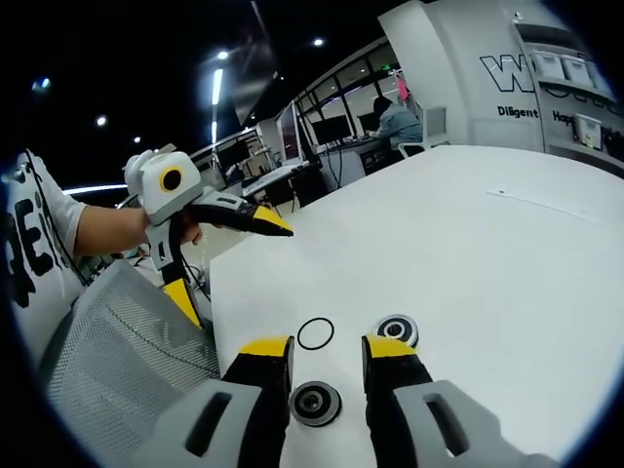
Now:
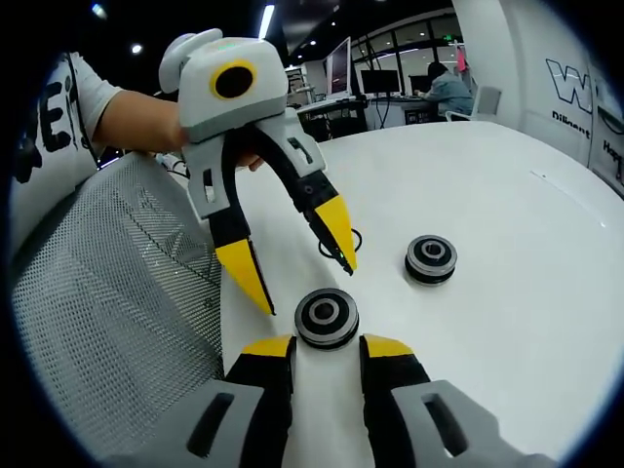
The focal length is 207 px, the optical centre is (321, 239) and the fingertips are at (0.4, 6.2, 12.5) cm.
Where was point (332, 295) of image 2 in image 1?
[316, 387]
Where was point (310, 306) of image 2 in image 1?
[300, 398]
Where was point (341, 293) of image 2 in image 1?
[323, 385]
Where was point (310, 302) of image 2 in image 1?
[300, 395]
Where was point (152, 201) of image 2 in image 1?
[142, 309]
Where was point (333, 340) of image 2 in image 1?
[321, 421]
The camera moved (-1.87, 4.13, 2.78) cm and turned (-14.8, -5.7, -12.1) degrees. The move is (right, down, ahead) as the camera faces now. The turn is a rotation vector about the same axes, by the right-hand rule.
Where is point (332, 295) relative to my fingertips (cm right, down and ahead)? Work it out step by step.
In image 1: (316, 387)
Lens distortion: too large to triangulate
Estimated depth ≈ 13.4 cm
Right of the camera ≈ 0.8 cm
Down from the camera ≈ 3.8 cm
Offset = (right, down, depth) - fingertips = (0.8, 3.8, 13.4) - (0.4, 6.2, 12.5) = (0.4, -2.4, 0.9) cm
Between the fingers? no
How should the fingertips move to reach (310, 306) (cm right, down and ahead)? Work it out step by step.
In image 1: (300, 398)
Lens distortion: too large to triangulate
Estimated depth ≈ 13.1 cm
Right of the camera ≈ -0.7 cm
Down from the camera ≈ 4.4 cm
Offset = (right, down, depth) - fingertips = (-0.7, 4.4, 13.1) - (0.4, 6.2, 12.5) = (-1.1, -1.8, 0.6) cm
Between the fingers? maybe
